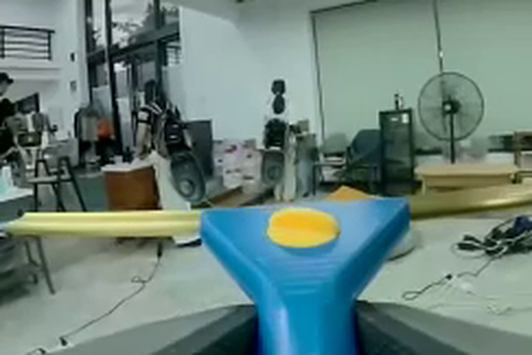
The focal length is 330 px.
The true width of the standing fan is 0.84 m.
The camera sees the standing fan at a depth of 3.69 m.
